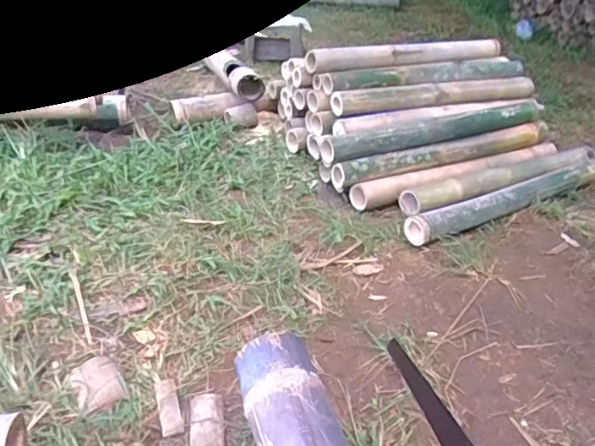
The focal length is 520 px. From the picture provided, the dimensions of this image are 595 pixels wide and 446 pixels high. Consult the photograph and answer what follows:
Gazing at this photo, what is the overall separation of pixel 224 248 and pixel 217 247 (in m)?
0.015

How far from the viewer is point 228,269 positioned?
1.094 metres

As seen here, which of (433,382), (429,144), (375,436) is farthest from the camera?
(429,144)

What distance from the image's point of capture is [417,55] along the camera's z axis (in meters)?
1.617

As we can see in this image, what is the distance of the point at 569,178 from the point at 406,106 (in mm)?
495

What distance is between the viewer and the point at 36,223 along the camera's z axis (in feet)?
3.819

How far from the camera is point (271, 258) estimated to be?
1116 millimetres

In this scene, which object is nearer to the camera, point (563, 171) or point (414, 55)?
point (563, 171)

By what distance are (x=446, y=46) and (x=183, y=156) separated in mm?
887

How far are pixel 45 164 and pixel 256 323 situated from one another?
732 mm

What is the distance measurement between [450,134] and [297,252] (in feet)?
1.828

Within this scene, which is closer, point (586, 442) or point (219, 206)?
point (586, 442)

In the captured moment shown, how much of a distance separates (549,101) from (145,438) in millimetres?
1979

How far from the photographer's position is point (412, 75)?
1.522 metres

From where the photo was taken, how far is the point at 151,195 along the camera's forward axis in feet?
4.319

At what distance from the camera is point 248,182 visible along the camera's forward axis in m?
1.419

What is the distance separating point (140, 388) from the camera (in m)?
0.835

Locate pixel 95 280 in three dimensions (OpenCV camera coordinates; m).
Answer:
(-0.388, 0.112, 1.042)

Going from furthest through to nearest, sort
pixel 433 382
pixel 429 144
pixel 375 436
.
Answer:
pixel 429 144 > pixel 433 382 > pixel 375 436

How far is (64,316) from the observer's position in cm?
95.2

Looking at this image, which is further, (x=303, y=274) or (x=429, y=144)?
(x=429, y=144)

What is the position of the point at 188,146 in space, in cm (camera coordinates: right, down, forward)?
(-31.8, -22.5, 156.6)

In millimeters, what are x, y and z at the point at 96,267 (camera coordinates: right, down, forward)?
(-397, 88, 1072)
